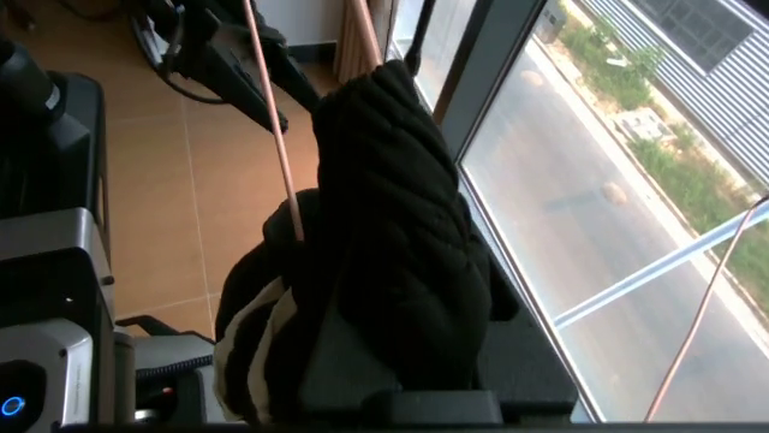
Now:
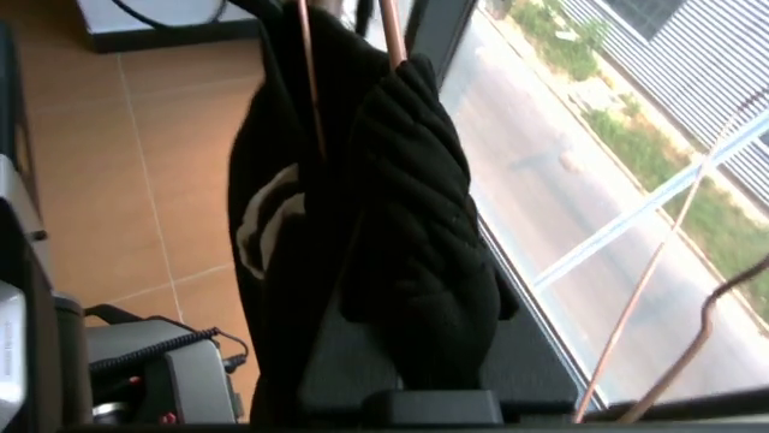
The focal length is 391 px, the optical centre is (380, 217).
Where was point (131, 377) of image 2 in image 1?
[165, 387]
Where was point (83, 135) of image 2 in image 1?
[141, 148]
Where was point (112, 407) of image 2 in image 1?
[146, 413]
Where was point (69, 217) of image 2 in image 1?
[123, 225]
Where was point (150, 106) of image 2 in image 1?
[203, 123]
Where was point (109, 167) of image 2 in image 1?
[162, 180]
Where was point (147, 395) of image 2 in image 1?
[177, 406]
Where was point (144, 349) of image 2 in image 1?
[179, 363]
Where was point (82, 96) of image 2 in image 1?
[143, 112]
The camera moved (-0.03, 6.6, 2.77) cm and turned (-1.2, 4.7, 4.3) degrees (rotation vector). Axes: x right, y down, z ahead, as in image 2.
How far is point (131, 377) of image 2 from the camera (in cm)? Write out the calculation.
In image 1: (165, 387)
Lens distortion: small
Without the rotation = (165, 387) rotated by (1.2, -4.7, -4.3) degrees = (137, 403)
Parallax in y = 403 - 377 = 26 px
Pixels from centre = 403 - 217 = 186 px
Depth = (focal length · move down - pixels from centre · move ahead) / parallax = (391 · 6.6 - 186 · 2.77) / 26 = (2580.6 - 515.22) / 26 = 2065.38 / 26 = 79.4 cm
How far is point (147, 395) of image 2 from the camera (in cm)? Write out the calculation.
In image 1: (177, 406)
Lens distortion: small
Without the rotation = (177, 406) rotated by (1.2, -4.7, -4.3) degrees = (152, 421)
Parallax in y = 421 - 395 = 26 px
Pixels from centre = 421 - 217 = 204 px
Depth = (focal length · move down - pixels from centre · move ahead) / parallax = (391 · 6.6 - 204 · 2.77) / 26 = (2580.6 - 565.08) / 26 = 2015.52 / 26 = 77.5 cm
